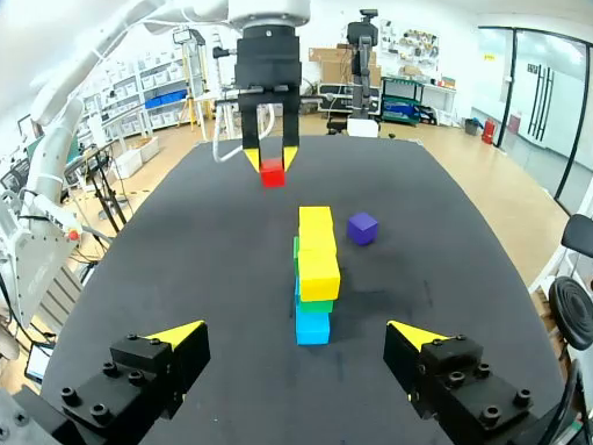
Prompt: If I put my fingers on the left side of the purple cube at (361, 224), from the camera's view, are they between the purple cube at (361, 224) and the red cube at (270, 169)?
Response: yes

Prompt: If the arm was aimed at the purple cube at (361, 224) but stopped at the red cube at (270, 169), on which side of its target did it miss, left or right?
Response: left

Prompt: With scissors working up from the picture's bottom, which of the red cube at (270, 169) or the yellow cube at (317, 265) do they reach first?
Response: the yellow cube

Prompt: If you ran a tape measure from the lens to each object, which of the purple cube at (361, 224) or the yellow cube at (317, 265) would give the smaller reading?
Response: the yellow cube

